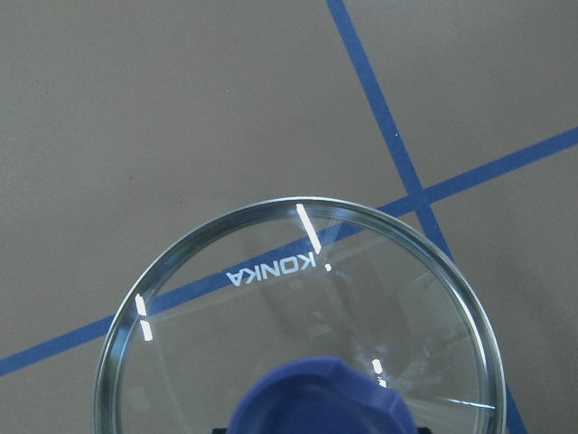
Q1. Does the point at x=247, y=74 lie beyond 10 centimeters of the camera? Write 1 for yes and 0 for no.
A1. 1

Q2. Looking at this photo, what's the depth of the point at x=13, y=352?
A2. 27.1 centimeters

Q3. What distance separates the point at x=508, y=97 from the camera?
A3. 26.2 centimeters

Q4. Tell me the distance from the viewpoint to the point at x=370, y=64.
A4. 26.8 centimeters

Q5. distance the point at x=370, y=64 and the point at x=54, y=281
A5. 24.7 centimeters

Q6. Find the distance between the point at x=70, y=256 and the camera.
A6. 27.2 centimeters

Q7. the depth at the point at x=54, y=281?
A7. 27.2 centimeters

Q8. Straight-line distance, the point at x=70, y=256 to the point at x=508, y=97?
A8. 29.7 centimeters

